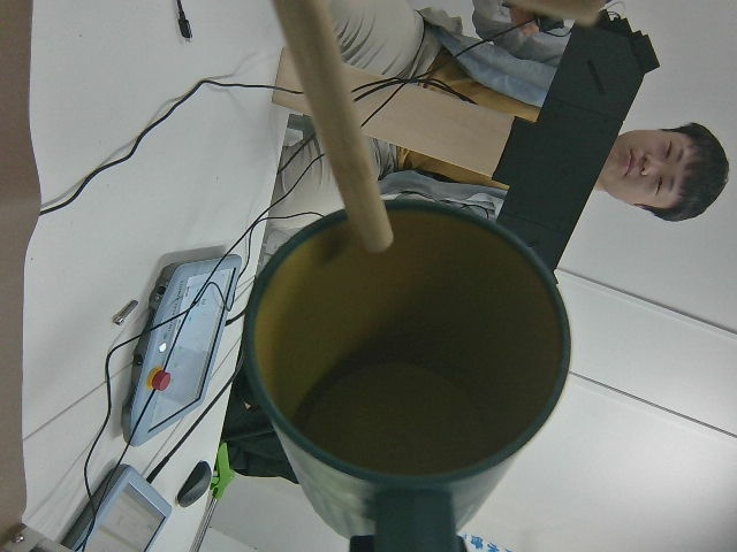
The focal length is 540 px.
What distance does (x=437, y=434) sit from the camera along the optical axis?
0.587 ft

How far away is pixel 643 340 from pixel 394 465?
235.8 centimetres

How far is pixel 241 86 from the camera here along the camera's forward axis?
0.802 m

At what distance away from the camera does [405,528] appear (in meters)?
0.103

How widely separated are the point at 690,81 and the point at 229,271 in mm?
1805

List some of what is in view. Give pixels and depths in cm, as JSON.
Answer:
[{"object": "wooden peg", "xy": [334, 128], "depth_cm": 11.7}]

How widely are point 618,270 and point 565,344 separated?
7.389 feet

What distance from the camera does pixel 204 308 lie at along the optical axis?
885 millimetres

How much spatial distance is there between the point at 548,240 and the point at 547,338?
2.562ft

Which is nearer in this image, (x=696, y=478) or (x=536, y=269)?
(x=536, y=269)

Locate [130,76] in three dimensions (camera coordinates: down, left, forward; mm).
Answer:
(-215, 253, 568)

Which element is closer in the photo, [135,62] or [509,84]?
[135,62]

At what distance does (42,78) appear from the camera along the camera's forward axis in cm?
46.2

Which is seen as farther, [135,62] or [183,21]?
[183,21]

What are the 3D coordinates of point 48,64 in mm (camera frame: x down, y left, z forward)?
(-186, 278, 463)

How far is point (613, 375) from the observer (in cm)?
230.9

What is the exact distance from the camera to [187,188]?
760 millimetres

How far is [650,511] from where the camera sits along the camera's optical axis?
2.456 m
